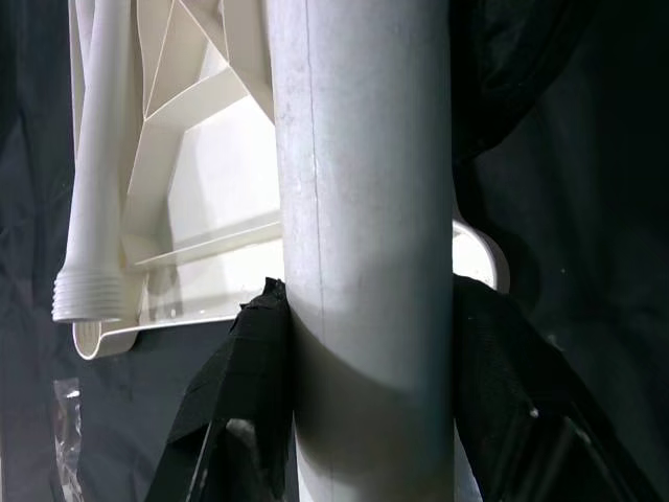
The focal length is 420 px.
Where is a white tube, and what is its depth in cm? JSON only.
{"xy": [361, 78], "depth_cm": 7.4}
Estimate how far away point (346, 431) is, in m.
0.078
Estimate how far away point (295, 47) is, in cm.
7.8
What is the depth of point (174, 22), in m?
0.294
